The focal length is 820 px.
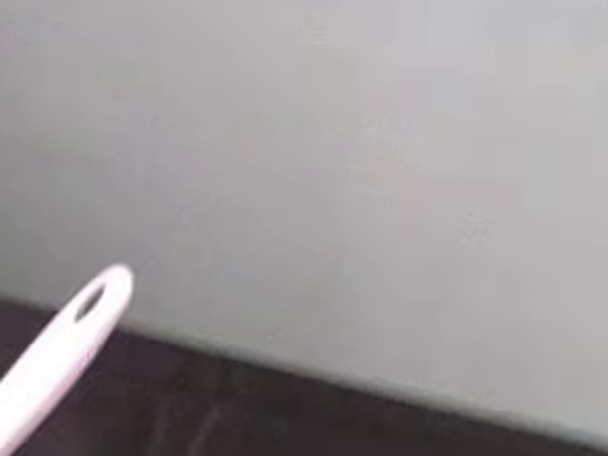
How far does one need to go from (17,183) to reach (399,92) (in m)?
0.363

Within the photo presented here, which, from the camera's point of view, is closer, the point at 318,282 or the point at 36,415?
the point at 36,415

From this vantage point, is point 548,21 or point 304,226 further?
point 304,226

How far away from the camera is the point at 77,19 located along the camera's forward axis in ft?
2.234

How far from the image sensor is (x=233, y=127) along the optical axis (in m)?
0.710

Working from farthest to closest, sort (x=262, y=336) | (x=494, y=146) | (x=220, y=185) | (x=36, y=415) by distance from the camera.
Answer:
(x=262, y=336) > (x=220, y=185) > (x=494, y=146) > (x=36, y=415)

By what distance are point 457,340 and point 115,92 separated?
385 millimetres

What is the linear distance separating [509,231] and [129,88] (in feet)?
1.131

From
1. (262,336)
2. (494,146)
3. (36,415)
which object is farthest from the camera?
(262,336)

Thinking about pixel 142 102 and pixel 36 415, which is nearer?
pixel 36 415

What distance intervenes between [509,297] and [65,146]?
16.54 inches

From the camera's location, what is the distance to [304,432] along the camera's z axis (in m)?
0.389

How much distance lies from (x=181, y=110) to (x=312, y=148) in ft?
0.383

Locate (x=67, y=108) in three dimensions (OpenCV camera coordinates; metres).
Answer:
(-0.212, -0.108, 0.720)

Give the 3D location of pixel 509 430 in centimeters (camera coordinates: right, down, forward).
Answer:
(9.8, 9.8, 41.1)

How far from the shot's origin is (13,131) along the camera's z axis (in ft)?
2.414

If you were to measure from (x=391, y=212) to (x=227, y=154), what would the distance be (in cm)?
15.0

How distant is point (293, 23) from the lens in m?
0.664

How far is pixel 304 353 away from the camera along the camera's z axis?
2.661 ft

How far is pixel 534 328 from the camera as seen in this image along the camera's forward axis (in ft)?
2.518

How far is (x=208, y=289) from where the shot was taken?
2.594 ft

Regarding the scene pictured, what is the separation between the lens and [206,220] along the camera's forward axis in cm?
75.5

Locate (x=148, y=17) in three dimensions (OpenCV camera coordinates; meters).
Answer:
(-0.129, -0.174, 0.675)
